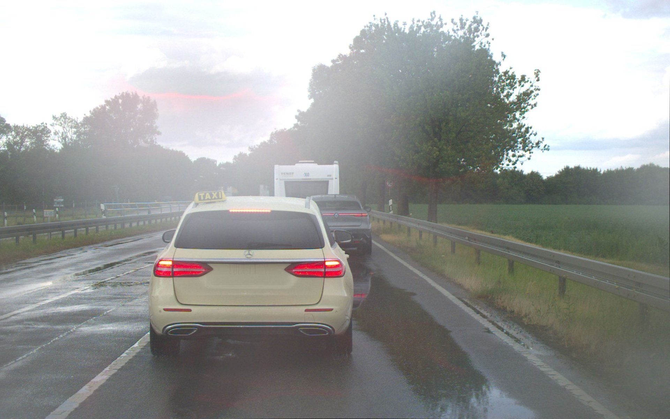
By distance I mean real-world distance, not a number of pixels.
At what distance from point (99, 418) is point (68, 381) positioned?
1646 millimetres

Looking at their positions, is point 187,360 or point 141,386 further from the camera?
point 187,360

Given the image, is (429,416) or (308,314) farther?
(308,314)

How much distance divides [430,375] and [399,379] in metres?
0.28

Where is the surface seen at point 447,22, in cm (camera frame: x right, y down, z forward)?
(607, -963, 6335)

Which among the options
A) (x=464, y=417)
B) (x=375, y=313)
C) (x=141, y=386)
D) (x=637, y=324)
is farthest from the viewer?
(x=637, y=324)

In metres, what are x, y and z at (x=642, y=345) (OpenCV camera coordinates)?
(2.78, 1.25, 10.74)

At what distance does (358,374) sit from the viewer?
32.8 ft

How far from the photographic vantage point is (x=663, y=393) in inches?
348

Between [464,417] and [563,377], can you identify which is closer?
[464,417]

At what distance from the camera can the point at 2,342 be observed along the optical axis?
12.2m

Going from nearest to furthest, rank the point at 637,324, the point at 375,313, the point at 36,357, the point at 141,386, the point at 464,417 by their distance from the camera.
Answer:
the point at 464,417 → the point at 141,386 → the point at 375,313 → the point at 36,357 → the point at 637,324

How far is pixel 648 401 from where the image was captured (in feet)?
28.2

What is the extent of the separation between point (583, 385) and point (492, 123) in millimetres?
59532

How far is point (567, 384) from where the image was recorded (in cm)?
946

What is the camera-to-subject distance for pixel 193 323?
32.3 feet

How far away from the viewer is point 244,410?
8.85 metres

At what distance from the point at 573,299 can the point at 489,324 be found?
2.26 metres

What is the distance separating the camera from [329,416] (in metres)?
8.08

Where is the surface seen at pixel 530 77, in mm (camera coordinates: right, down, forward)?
(10326, -6625, 62565)

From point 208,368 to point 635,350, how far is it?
380cm

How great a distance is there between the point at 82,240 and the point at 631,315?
26.4 m

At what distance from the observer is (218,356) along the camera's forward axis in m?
9.94
